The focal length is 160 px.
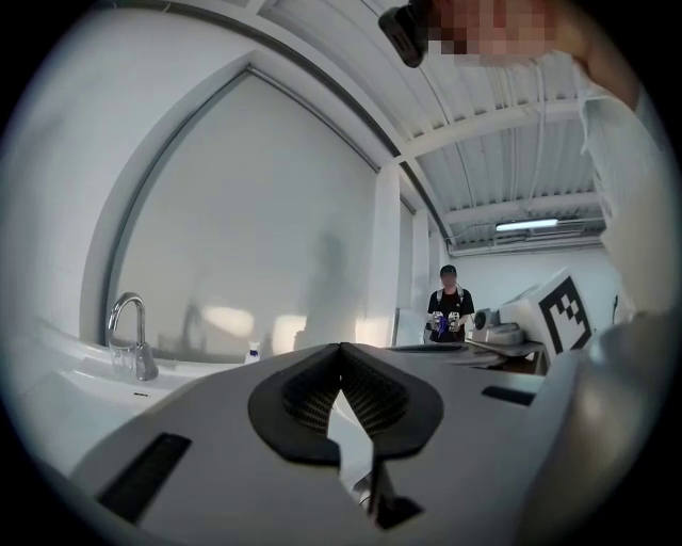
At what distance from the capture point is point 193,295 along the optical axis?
49.8cm

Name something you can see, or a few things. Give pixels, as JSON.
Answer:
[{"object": "person", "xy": [450, 305]}]

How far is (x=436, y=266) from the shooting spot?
260.4 cm

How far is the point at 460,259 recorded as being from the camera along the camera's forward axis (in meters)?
3.43

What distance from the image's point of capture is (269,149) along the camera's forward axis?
0.75 metres

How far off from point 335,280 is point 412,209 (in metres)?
1.91

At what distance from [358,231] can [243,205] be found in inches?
34.04

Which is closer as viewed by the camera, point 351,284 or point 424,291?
point 351,284

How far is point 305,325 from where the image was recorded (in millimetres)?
866

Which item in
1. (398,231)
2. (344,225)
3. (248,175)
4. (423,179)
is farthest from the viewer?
(423,179)

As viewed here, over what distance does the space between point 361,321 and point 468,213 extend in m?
2.75

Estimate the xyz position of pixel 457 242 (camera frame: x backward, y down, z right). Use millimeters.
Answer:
(-3412, -698, 2889)

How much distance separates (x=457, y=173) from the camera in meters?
1.71

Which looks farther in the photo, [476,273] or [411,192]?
[476,273]

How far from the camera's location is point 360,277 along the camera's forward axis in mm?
1258

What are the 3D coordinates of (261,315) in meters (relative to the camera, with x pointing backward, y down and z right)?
(-0.699, 0.209, -0.370)

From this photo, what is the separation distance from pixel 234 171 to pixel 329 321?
99.6 centimetres

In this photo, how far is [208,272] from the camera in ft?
1.80
